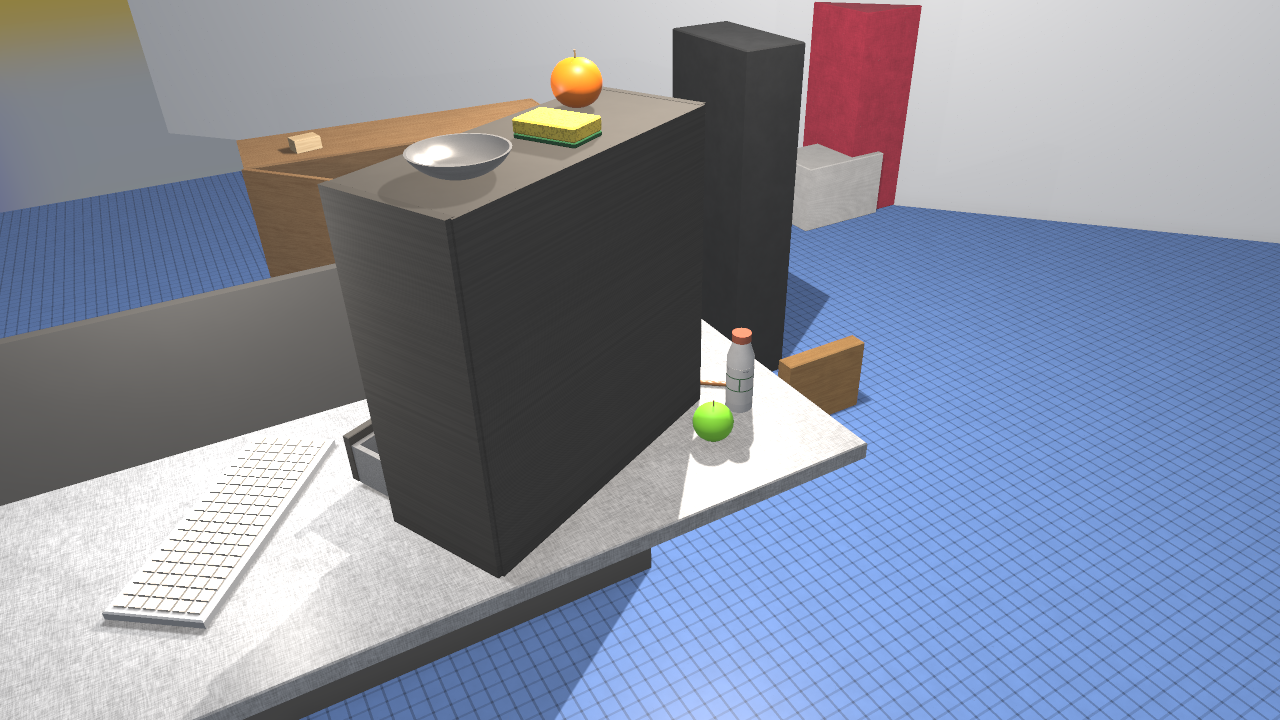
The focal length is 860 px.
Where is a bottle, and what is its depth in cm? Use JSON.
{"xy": [740, 372], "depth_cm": 132.6}
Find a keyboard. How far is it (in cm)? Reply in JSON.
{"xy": [221, 534], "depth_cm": 112.8}
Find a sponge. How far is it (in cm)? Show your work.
Pixel: (557, 127)
Endpoints: (512, 120), (601, 134)
Size in the image = sqrt((601 - 512)^2 + (134 - 120)^2) = 90 px
Actual size: about 10.7 cm
Depth = focal length * actual size / size in the image = 860 * 10.7 / 90 = 102.2 cm
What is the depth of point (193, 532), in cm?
113.3
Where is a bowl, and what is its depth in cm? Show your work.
Pixel: (458, 154)
Endpoints: (407, 161), (509, 151)
Size in the image = sqrt((509 - 407)^2 + (161 - 151)^2) = 102 px
Actual size: about 11.1 cm
Depth = focal length * actual size / size in the image = 860 * 11.1 / 102 = 93.6 cm
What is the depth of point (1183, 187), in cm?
389.8
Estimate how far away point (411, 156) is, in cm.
93.2
